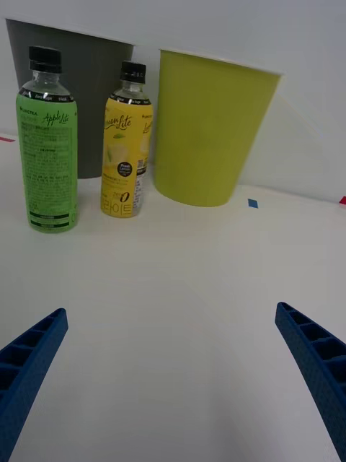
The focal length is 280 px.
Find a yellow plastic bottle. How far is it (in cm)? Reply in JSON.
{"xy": [127, 148], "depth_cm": 37.4}
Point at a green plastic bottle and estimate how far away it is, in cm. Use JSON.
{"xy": [47, 145], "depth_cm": 30.7}
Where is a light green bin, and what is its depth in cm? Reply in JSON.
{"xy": [209, 126], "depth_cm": 43.1}
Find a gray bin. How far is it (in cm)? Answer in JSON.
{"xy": [89, 109], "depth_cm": 46.1}
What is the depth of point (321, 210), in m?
0.599
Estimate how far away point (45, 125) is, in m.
0.295
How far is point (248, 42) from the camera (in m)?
0.508
